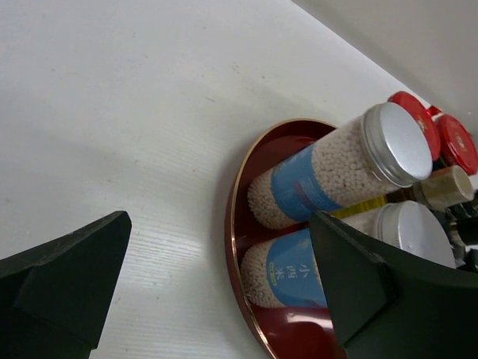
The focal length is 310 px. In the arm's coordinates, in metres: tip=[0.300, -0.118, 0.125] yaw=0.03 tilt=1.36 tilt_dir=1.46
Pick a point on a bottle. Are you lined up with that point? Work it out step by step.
Bottle: at (449, 187)
Where the gripper would land if it went straight down: (141, 259)
Error right in the image ≈ 0.171 m
Error up in the image ≈ 0.044 m
Image right, in the arm's axes = (cos(yaw), sin(yaw)) = (cos(0.03), sin(0.03)) = (1.000, 0.030)
Image up, in the arm's axes = (-sin(yaw), cos(yaw)) = (-0.030, 1.000)
Move = error right · image right + error up · image up = 0.171 · (1.000, 0.030) + 0.044 · (-0.030, 1.000) = (0.170, 0.049) m
Goal = tip + move = (0.300, -0.118) + (0.170, 0.049) = (0.470, -0.069) m
Length of the move = √(0.170² + 0.049²) = 0.177 m
Lined up (within 0.02 m)? 0.177 ≥ 0.02, so no
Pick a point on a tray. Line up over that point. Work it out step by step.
Tray: at (296, 336)
Where the gripper would land if it went straight down: (141, 259)
Error right in the image ≈ 0.152 m
Error up in the image ≈ -0.055 m
Image right, in the arm's axes = (cos(yaw), sin(yaw)) = (cos(0.03), sin(0.03)) = (1.000, 0.030)
Image up, in the arm's axes = (-sin(yaw), cos(yaw)) = (-0.030, 1.000)
Move = error right · image right + error up · image up = 0.152 · (1.000, 0.030) + (-0.055) · (-0.030, 1.000) = (0.154, -0.050) m
Goal = tip + move = (0.300, -0.118) + (0.154, -0.050) = (0.454, -0.168) m
Length of the move = √(0.154² + (-0.050)²) = 0.162 m
Lined up before moving (within 0.02 m)? 0.162 ≥ 0.02, so no
